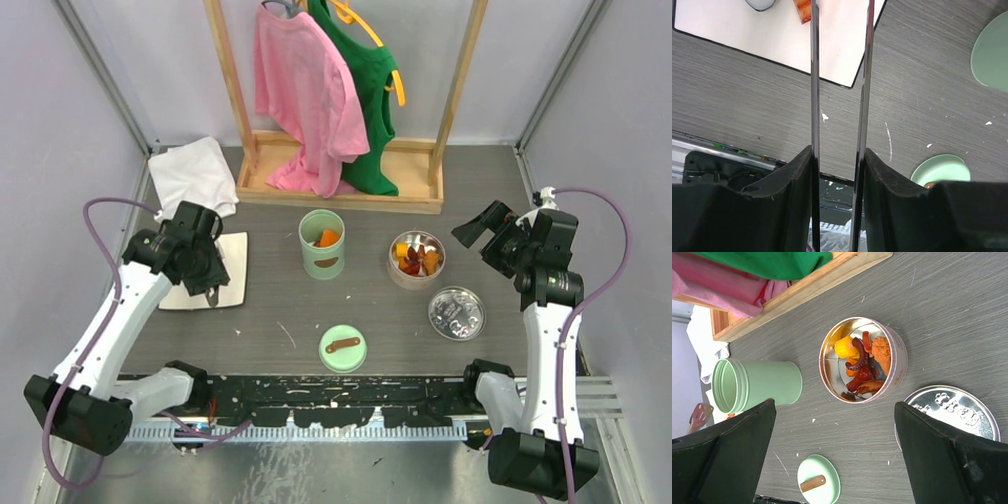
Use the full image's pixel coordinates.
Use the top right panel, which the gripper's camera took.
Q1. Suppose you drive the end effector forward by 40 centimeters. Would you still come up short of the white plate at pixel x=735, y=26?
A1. No

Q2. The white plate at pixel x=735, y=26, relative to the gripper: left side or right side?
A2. Left

